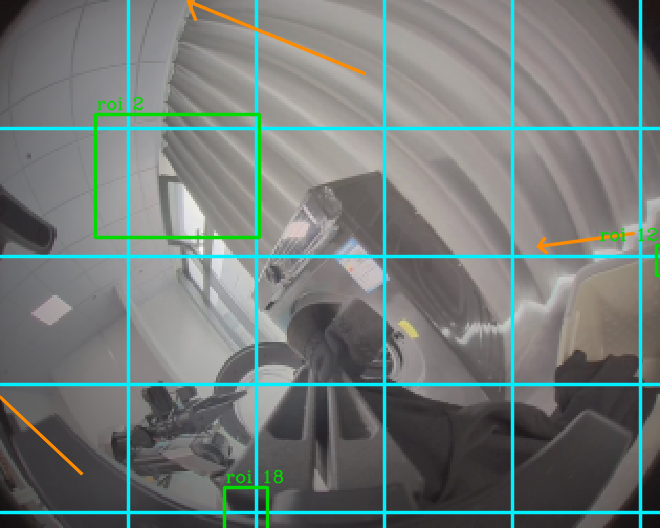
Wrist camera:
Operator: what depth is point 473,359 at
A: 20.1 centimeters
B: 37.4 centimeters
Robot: B
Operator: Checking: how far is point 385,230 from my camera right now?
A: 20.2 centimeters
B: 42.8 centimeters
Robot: B
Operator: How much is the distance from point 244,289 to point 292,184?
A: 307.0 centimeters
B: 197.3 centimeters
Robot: B
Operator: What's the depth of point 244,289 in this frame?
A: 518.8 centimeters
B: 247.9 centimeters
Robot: B
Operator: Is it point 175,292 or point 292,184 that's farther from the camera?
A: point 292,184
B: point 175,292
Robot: B
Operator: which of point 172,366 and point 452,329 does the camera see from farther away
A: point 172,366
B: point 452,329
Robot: A
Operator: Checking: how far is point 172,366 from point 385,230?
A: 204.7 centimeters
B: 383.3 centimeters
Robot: B
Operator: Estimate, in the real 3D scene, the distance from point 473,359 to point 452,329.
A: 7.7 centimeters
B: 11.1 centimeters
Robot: B
